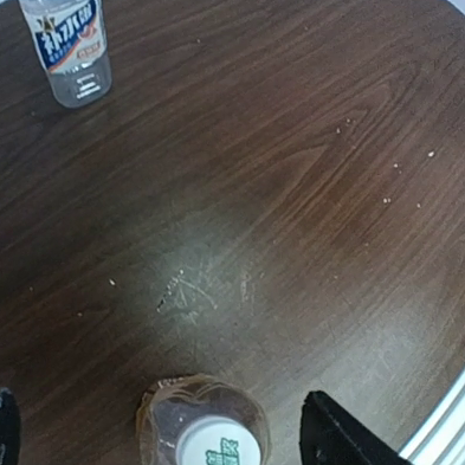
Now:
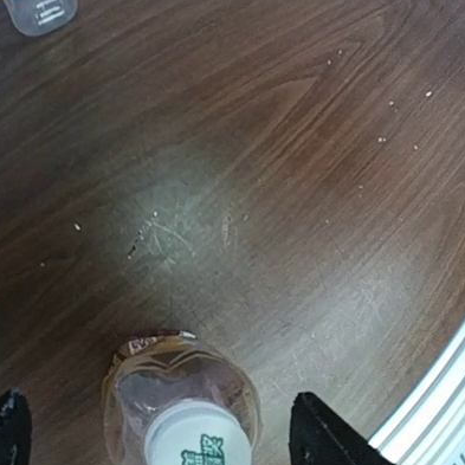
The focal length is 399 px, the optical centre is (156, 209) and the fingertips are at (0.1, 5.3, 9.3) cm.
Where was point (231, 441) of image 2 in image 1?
[245, 445]
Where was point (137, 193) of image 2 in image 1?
[166, 253]
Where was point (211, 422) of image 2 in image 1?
[228, 429]
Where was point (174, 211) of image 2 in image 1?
[198, 269]
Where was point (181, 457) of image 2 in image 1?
[205, 455]
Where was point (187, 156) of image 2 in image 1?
[210, 221]
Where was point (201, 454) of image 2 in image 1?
[221, 454]
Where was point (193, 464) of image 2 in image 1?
[215, 461]
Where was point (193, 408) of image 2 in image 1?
[214, 420]
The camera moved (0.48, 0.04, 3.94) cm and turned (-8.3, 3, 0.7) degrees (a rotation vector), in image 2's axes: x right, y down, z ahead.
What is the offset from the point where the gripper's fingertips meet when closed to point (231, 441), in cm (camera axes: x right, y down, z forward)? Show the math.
In image 1: (245, 445)
Lens distortion: too large to triangulate
Depth: about 9.8 cm
Right of the camera: about 2.1 cm
Down from the camera: about 6.5 cm
Offset = (right, down, depth) - fingertips = (2.1, 6.5, 9.8) - (0.1, 5.3, 9.3) = (2.0, 1.2, 0.5) cm
Between the fingers? maybe
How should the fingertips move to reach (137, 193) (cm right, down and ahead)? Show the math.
In image 1: (166, 253)
Lens distortion: small
Corrected for the turn = (166, 253) rotated by (8.3, -3, -0.7) degrees = (145, 195)
Shift in x = 145 - 137 = 8 px, too small to triangulate
Depth: about 30.5 cm
Right of the camera = (x - centre x) * depth / focal length = (137 - 156) * 30.5 / 399 = -1.5 cm
Down from the camera = (y - centre y) * depth / focal length = (193 - 209) * 30.5 / 399 = -1.2 cm
Offset = (right, down, depth) - fingertips = (-1.5, -1.2, 30.5) - (0.1, 5.3, 9.3) = (-1.6, -6.5, 21.2) cm
Between the fingers? no
